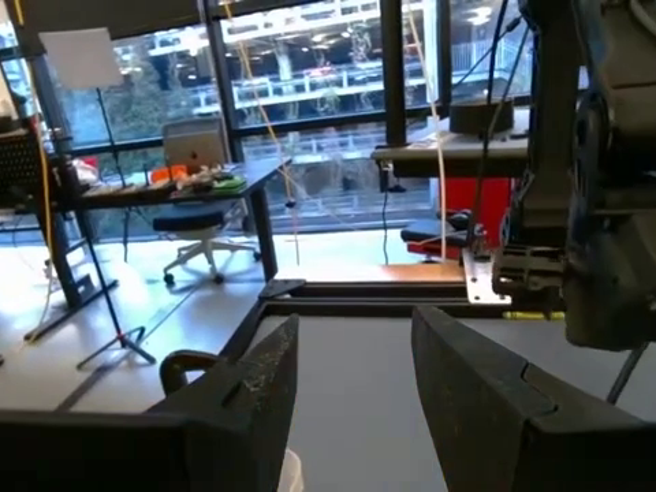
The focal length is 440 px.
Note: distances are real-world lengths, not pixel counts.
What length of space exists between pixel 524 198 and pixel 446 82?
2926mm

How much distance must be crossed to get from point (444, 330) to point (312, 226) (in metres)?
3.381

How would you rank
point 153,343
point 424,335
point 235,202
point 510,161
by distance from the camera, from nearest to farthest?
point 424,335
point 510,161
point 153,343
point 235,202

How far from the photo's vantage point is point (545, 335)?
52.5 centimetres

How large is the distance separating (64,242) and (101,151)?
1361 mm

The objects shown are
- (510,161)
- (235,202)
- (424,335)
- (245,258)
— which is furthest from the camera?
(245,258)

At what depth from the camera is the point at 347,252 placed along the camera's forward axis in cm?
299.4

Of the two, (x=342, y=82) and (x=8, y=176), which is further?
(x=342, y=82)

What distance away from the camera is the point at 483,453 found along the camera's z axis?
70 mm

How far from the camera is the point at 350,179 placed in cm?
337.4

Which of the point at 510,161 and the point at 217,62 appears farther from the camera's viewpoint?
the point at 217,62

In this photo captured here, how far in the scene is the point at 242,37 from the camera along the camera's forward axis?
10.313 feet

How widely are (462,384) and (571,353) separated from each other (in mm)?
486

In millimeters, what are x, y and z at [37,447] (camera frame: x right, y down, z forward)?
(-23, 16, 33)

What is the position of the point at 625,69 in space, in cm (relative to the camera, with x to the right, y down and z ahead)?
(19.0, -11.3, 29.2)

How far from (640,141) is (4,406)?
2.402 meters

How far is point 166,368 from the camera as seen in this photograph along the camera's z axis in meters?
0.502

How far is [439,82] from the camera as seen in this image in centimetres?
317.1

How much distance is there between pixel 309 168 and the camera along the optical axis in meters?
3.376

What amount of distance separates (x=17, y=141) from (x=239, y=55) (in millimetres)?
1770

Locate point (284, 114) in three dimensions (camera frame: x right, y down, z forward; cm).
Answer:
(-32.4, -97.9, 328.2)

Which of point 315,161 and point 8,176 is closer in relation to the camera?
point 8,176

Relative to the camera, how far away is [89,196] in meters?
1.972
